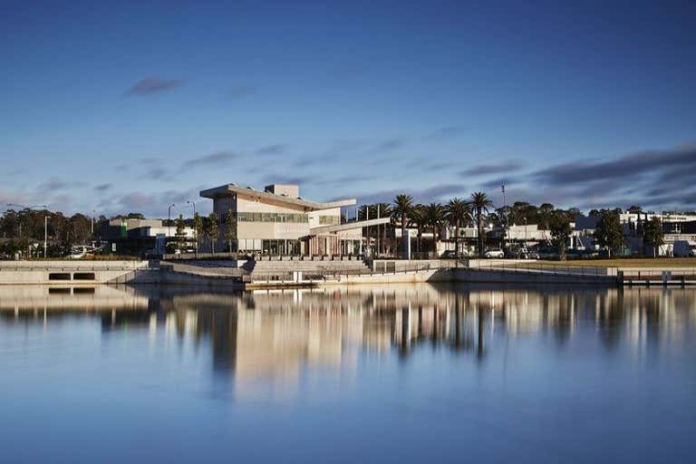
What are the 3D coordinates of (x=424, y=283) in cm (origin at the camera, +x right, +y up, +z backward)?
(736, -492, -6856)

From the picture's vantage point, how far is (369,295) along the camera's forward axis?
52.4 metres

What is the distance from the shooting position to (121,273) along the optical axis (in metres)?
66.9

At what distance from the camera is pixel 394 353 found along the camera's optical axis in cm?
2495

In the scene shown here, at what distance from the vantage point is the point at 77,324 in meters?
34.6

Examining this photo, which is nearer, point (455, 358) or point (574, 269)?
point (455, 358)

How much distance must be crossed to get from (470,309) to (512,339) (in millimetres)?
12982

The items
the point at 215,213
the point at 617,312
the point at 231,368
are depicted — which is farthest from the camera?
the point at 215,213

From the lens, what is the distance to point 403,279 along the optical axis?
6762 centimetres

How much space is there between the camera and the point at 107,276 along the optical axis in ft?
218

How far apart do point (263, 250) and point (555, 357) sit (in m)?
50.7

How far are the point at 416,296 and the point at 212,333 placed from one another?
23.2m

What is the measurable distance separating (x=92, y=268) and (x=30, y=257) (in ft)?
44.5

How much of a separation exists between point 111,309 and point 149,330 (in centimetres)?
1113

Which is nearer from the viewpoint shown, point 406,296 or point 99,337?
point 99,337

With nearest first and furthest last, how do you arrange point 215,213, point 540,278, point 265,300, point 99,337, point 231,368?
point 231,368 < point 99,337 < point 265,300 < point 540,278 < point 215,213

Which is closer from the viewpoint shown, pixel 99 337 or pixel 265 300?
pixel 99 337

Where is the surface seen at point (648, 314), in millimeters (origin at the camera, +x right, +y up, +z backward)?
(15651, -4320, -37156)

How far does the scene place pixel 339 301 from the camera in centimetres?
4703

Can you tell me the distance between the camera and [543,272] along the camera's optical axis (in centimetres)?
6384

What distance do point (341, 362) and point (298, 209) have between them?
52.5m

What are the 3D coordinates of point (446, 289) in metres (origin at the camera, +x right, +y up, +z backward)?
(8.29, -4.85, -60.12)

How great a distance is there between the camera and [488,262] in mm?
71812
